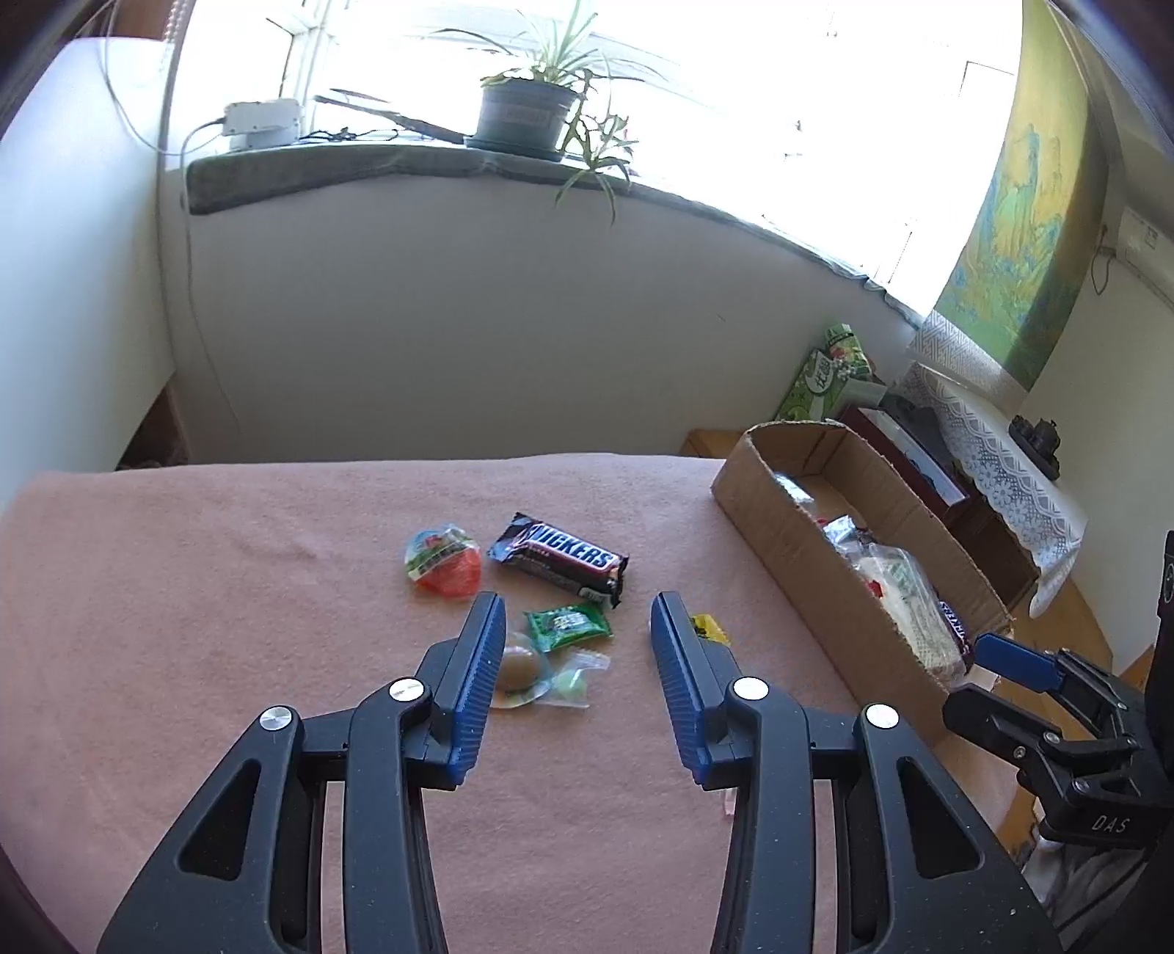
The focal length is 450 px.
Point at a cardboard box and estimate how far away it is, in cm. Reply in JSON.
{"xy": [763, 507], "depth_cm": 28.5}
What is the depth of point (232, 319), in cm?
45.9
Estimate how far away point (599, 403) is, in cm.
78.6
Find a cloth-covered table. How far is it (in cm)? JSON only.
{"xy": [220, 585], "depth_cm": 18.2}
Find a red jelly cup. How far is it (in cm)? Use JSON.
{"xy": [444, 562], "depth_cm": 22.3}
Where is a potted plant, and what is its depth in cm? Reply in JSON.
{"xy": [524, 110], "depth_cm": 42.8}
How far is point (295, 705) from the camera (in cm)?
15.8
